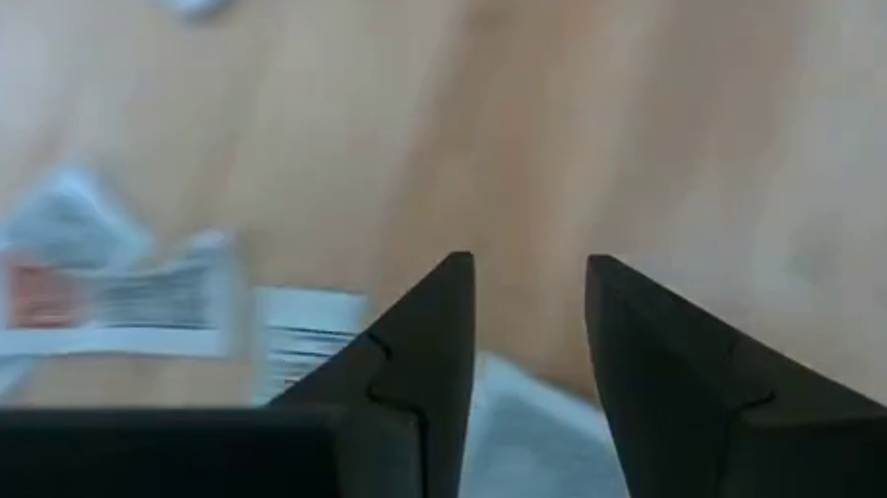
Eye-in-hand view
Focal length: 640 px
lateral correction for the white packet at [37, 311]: 4.5 in to the left
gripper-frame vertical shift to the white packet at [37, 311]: 1.1 in down
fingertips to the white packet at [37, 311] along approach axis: 1.3 in
